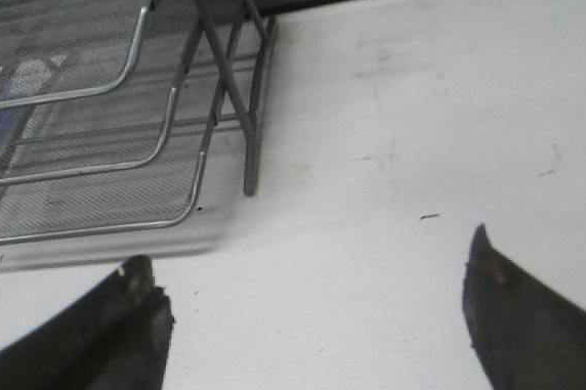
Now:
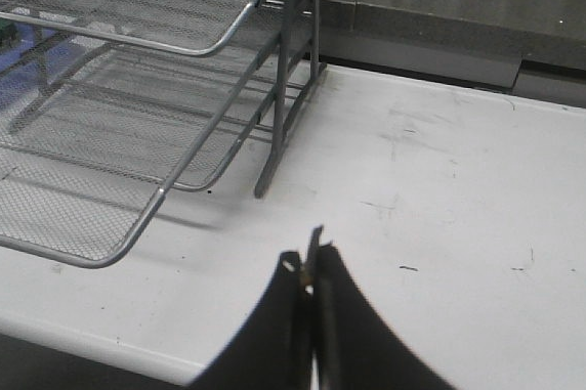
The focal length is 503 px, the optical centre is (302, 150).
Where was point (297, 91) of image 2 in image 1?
[253, 60]
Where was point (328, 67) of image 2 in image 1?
[277, 19]
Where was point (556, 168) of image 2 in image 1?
[552, 40]
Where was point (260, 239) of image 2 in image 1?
[267, 241]
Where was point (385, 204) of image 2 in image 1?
[384, 152]
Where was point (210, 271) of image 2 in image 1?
[227, 297]
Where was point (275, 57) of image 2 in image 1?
[211, 42]
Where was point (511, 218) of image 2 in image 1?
[521, 117]
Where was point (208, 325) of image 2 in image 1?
[243, 357]
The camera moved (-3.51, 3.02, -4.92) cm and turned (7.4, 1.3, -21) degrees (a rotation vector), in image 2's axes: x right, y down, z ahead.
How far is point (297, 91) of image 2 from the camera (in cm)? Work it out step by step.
In image 1: (253, 60)
Lens distortion: small
Corrected for the turn = (253, 60) rotated by (-7.4, -1.3, 21) degrees = (266, 111)
Disparity in x = 266 - 297 = -31 px
Pixels from centre = 266 - 302 = -36 px
Depth = (focal length × move right - pixels from centre × move ahead) / disparity = (503 × (-3.51) - (-36) × (-4.92)) / (-31) = (-1765.53 - 177.12) / (-31) = -1942.65 / (-31) = 62.7 cm
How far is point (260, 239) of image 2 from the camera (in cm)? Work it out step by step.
In image 1: (267, 241)
Lens distortion: small
Corrected for the turn = (267, 241) rotated by (-7.4, -1.3, 21) degrees = (211, 287)
Disparity in x = 211 - 260 = -49 px
Pixels from centre = 211 - 302 = -91 px
Depth = (focal length × move right - pixels from centre × move ahead) / disparity = (503 × (-3.51) - (-91) × (-4.92)) / (-49) = (-1765.53 - 447.72) / (-49) = -2213.25 / (-49) = 45.2 cm
